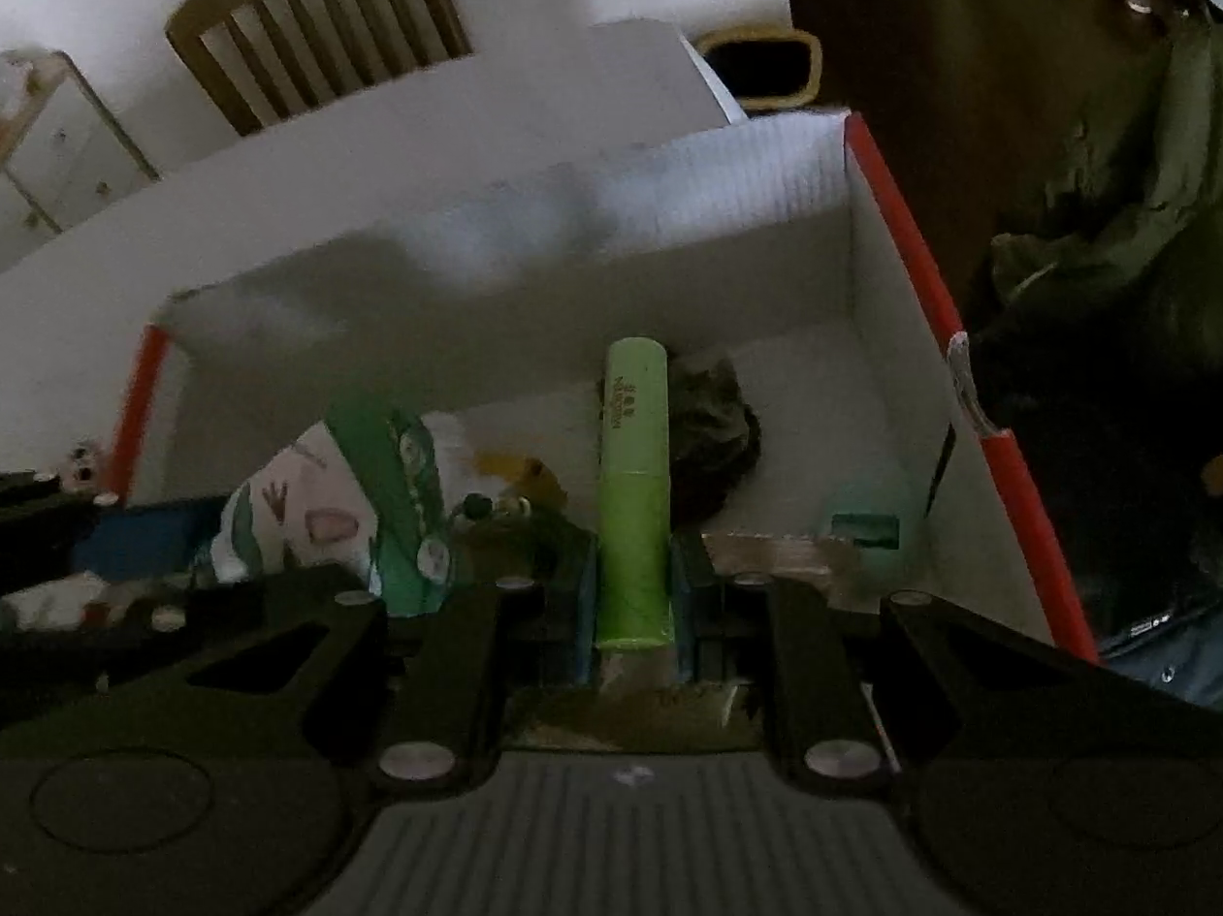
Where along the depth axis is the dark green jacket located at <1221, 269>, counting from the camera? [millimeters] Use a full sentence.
The dark green jacket located at <1221, 269> has a depth from the camera of 360mm.
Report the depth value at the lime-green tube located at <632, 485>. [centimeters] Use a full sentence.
The lime-green tube located at <632, 485> has a depth from the camera of 15.2cm.
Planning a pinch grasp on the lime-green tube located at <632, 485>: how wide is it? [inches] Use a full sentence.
The physical width of the lime-green tube located at <632, 485> comes out to 0.6in.
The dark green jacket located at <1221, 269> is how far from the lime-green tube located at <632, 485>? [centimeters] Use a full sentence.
The real-world distance between the lime-green tube located at <632, 485> and the dark green jacket located at <1221, 269> is approximately 45.3cm.
